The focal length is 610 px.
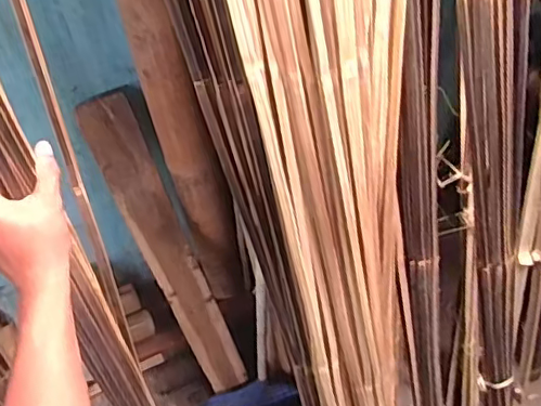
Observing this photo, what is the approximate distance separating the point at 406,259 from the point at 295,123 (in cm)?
39.6

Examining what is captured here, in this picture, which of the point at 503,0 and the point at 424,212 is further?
the point at 424,212

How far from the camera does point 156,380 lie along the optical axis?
1.574 m

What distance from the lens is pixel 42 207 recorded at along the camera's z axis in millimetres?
568

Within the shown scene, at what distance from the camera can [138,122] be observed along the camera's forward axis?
3.549 feet

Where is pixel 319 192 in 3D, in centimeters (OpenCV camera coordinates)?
(5.4, -1.2, 67.2)

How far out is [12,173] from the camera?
561 mm

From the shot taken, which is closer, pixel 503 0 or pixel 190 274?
pixel 503 0

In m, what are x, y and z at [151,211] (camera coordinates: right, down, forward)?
(-0.234, 0.017, 1.191)

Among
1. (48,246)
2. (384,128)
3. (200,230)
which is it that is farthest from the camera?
(200,230)

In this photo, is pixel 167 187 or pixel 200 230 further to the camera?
pixel 200 230

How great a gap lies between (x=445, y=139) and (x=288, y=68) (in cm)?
57.2

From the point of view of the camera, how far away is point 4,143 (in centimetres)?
54.6

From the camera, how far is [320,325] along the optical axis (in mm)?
842

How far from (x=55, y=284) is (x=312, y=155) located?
284 millimetres

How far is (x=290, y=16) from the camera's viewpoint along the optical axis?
536 millimetres

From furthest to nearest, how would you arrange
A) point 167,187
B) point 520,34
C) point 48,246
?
1. point 167,187
2. point 520,34
3. point 48,246

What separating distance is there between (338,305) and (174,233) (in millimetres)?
520

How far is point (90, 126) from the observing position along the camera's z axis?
3.438 feet

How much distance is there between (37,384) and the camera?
51.4 centimetres

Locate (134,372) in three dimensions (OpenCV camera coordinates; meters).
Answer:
(-0.186, 0.233, 0.832)

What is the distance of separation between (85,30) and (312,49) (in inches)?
20.55

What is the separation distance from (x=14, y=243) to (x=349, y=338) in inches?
18.81
